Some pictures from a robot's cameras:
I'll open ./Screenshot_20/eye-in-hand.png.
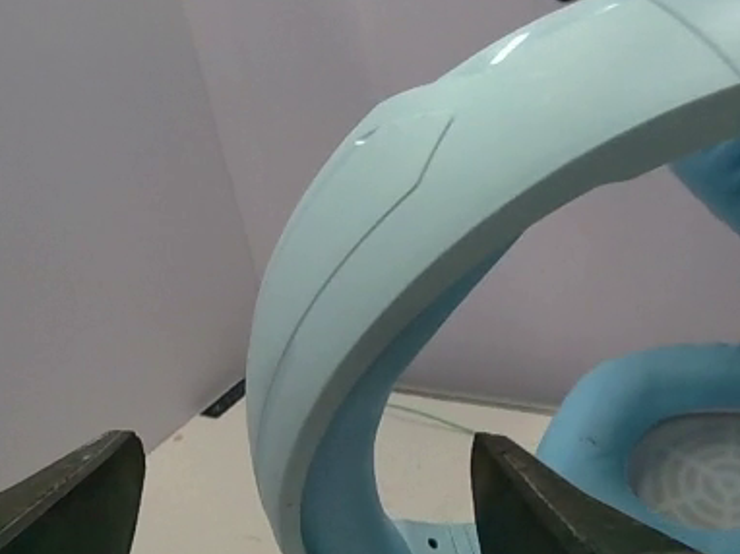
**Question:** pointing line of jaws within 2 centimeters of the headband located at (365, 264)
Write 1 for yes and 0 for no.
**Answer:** 0

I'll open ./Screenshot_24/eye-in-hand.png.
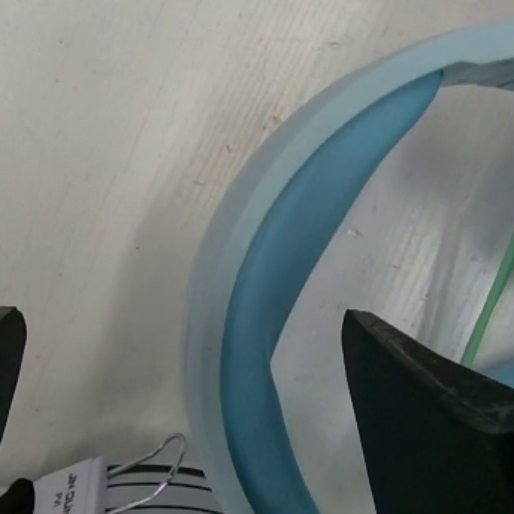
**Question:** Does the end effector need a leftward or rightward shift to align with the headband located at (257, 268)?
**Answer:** right

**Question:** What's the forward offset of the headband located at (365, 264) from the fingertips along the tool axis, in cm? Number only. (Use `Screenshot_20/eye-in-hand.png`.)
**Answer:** 1.6

